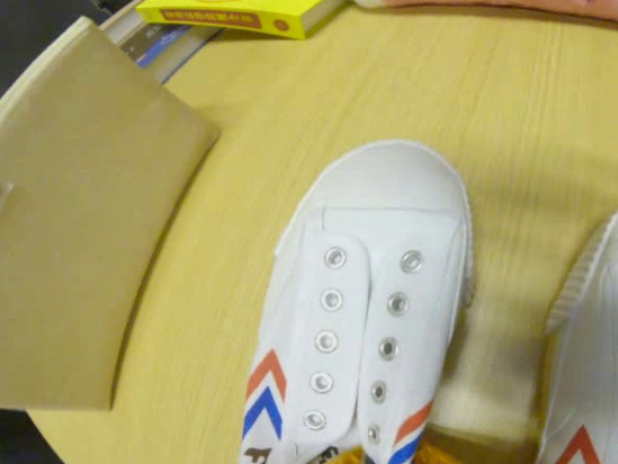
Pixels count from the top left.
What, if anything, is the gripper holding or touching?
No gripper is clearly visible in the photo, so it cannot be determined whether it is holding or touching anything.

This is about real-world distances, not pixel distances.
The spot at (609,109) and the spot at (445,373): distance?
8.6 inches.

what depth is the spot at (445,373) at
5.6 inches.

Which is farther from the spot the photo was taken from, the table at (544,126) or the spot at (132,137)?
The spot at (132,137).

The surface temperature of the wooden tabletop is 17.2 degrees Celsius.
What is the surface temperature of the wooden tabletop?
17.2 degrees Celsius

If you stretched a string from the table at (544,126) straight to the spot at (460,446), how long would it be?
8.2 inches.

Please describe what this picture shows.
The picture shows a white canvas shoe without laces, bearing red and blue chevron stripes, on a light wooden surface, with part of a second shoe at the right, a brown cardboard-like object at the left and a yellow item near the top.

